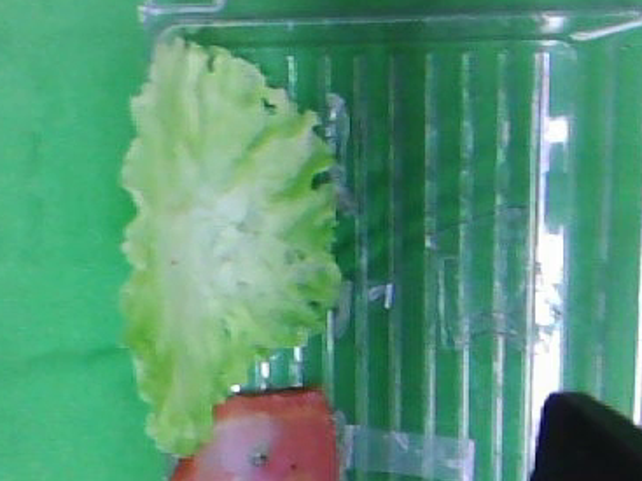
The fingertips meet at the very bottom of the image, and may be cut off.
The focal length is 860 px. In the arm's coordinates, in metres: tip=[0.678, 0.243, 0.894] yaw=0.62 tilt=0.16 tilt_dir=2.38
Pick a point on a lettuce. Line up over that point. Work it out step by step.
Lettuce: at (233, 280)
Spot straight below the gripper: (229, 236)
Offset right in the image ≈ 0.002 m
Offset up in the image ≈ -0.015 m
Image right, in the arm's axes = (cos(yaw), sin(yaw)) = (cos(0.62), sin(0.62)) = (0.814, 0.581)
Image up, in the arm's axes = (-sin(yaw), cos(yaw)) = (-0.581, 0.814)
Move = offset right * image right + offset up * image up = 0.002 * (0.814, 0.581) + (-0.015) * (-0.581, 0.814) = (0.010, -0.011) m
Target = tip + move = (0.678, 0.243) + (0.010, -0.011) = (0.688, 0.232) m
Length of the move = sqrt(0.010^2 + (-0.011)^2) = 0.015 m
Lined up to begin with (within 0.02 m)? 0.015 < 0.02, so yes
